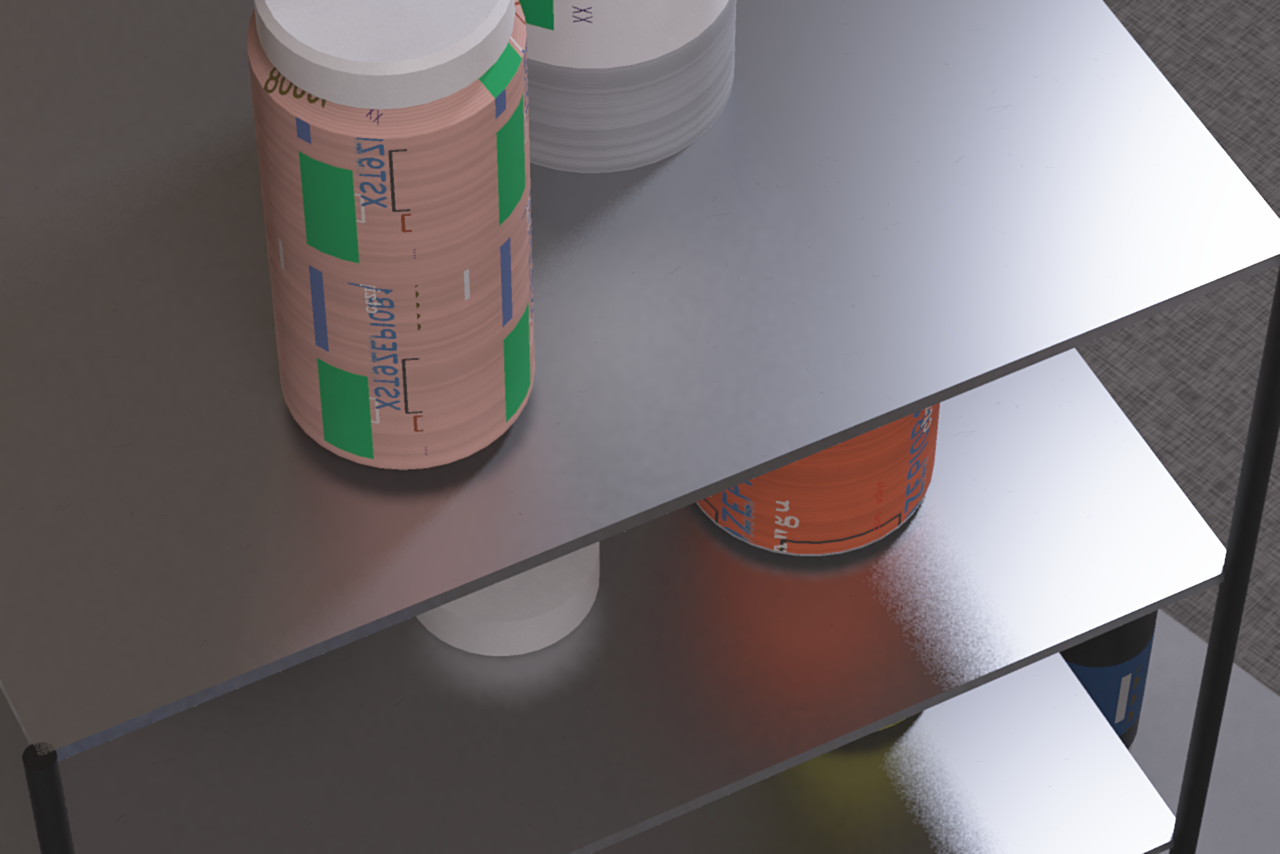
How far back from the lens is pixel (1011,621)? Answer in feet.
about 3.9 ft
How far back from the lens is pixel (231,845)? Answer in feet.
about 3.8 ft
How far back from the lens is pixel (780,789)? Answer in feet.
about 4.3 ft
